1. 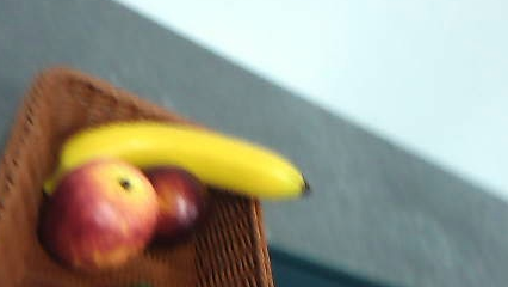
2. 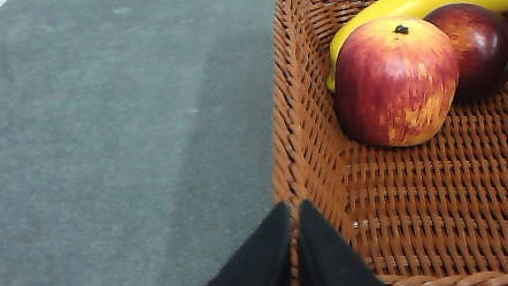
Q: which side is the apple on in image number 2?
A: Right.
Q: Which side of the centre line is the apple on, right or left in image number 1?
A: Left.
